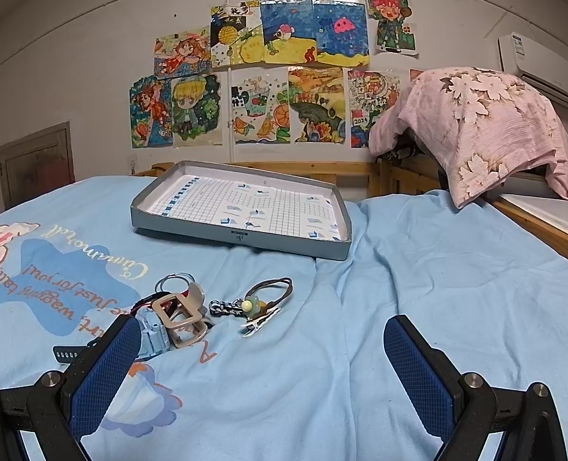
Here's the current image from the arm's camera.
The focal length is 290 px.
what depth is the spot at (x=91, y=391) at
Around 59 millimetres.
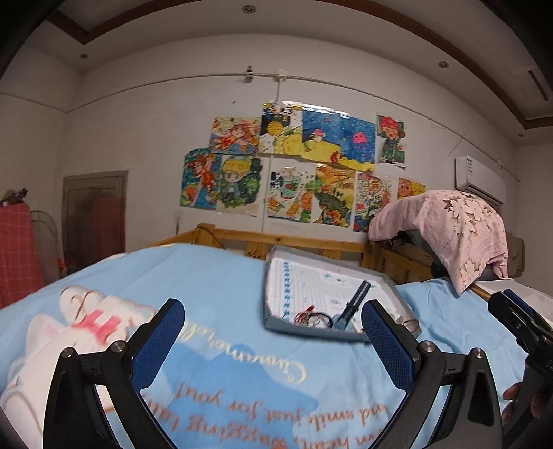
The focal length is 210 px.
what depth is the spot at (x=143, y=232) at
Around 1281 millimetres.
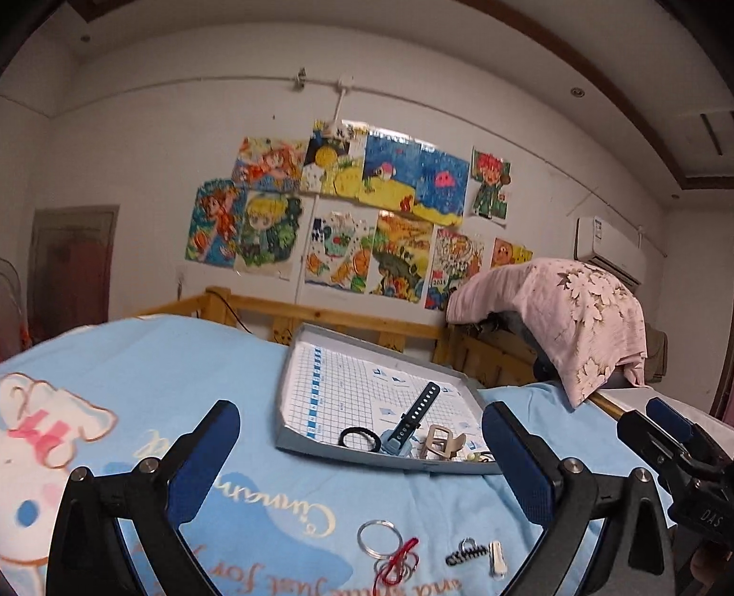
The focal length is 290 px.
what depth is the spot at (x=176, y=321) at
Around 401 millimetres.
